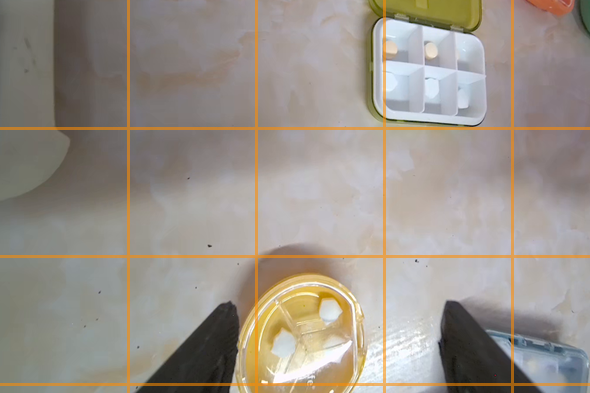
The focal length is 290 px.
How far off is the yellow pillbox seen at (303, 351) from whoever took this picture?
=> Approximately 17.0cm.
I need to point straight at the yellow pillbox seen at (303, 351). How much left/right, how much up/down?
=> Left 1.7cm, down 8.2cm.
